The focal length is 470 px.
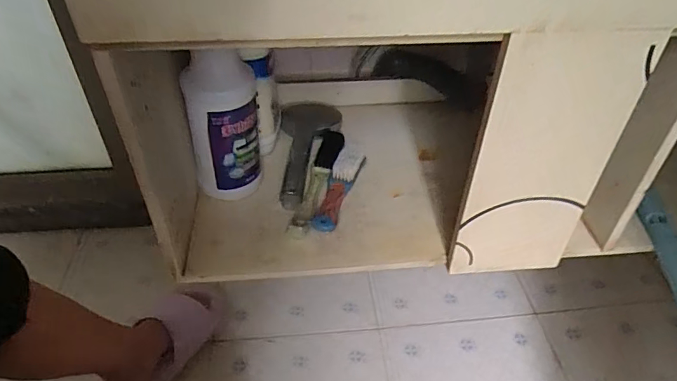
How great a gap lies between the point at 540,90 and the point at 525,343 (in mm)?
595

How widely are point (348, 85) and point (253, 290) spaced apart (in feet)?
1.363

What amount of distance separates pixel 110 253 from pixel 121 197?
116 mm

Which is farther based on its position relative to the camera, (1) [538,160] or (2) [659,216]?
(2) [659,216]

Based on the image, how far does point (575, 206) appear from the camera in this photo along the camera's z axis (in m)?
0.491

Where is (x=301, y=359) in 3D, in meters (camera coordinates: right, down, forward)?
(-0.064, 0.293, 0.820)

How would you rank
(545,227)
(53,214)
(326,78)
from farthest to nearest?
1. (53,214)
2. (326,78)
3. (545,227)

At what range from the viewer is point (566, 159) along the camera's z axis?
0.451 m

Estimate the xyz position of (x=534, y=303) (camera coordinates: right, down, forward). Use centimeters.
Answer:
(37.4, 21.5, 90.5)

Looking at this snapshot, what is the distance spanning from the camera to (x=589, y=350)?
0.838 metres

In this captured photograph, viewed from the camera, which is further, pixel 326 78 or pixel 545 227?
pixel 326 78

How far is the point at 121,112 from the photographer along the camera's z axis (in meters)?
0.395

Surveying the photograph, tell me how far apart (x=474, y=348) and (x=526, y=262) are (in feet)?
1.157

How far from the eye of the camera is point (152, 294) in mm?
872

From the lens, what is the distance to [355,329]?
874mm

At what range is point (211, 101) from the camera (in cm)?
52.2

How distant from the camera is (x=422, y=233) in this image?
0.579 meters

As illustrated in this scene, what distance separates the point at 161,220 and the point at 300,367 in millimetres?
444

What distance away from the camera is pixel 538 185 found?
1.542ft

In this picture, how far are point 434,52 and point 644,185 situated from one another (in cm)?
34.3

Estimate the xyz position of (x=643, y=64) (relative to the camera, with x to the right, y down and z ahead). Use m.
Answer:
(0.250, -0.103, 0.387)

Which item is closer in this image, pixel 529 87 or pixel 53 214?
pixel 529 87

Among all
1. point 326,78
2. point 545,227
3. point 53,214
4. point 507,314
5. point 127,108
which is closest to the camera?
point 127,108
